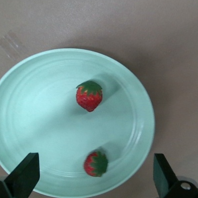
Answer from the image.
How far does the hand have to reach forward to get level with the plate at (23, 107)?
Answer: 3.1 inches
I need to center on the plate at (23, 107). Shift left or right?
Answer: Left
